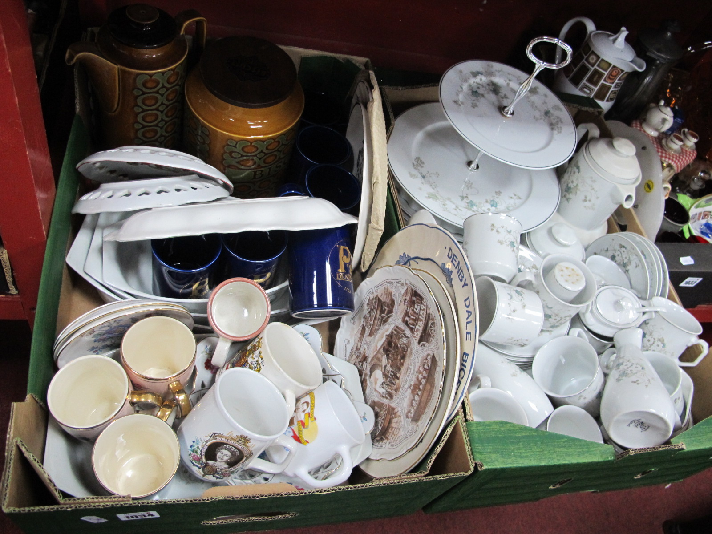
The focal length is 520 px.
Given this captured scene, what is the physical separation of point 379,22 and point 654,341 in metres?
0.83

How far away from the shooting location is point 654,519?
3.75 feet

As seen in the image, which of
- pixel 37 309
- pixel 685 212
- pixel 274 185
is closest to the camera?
pixel 37 309

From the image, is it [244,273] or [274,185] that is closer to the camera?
[244,273]

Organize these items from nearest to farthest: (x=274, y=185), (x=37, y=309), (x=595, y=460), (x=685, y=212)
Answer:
(x=37, y=309), (x=595, y=460), (x=274, y=185), (x=685, y=212)

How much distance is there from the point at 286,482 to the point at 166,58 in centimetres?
59

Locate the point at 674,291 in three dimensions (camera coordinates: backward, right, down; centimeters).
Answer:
(-98, 60, 5)

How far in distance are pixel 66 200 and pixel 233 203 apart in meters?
0.25

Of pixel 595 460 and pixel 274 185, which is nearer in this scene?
pixel 595 460

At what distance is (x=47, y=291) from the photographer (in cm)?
63

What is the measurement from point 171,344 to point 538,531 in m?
0.82

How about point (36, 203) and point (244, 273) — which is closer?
point (36, 203)

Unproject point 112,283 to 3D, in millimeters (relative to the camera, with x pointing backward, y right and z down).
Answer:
(-691, -321, 21)

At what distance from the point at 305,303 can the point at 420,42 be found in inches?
29.0

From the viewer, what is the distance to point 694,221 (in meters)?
1.22

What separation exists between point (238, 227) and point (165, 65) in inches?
11.5

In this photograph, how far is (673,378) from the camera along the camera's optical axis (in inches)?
35.1

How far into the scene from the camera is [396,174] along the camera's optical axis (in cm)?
92

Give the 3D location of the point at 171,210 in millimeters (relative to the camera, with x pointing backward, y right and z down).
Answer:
(-620, -219, -67)

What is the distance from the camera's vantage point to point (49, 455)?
580 millimetres

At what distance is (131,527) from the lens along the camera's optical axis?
619mm

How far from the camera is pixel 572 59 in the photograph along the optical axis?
1.16 meters

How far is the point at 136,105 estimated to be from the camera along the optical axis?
2.46ft
